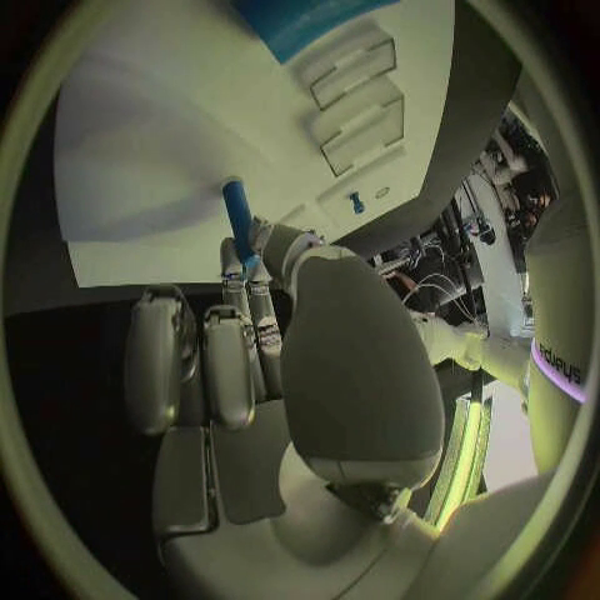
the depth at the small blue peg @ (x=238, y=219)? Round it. roughly 12 cm
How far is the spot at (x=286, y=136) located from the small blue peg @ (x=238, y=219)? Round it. roughly 6 cm
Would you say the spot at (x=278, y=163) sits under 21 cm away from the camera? yes
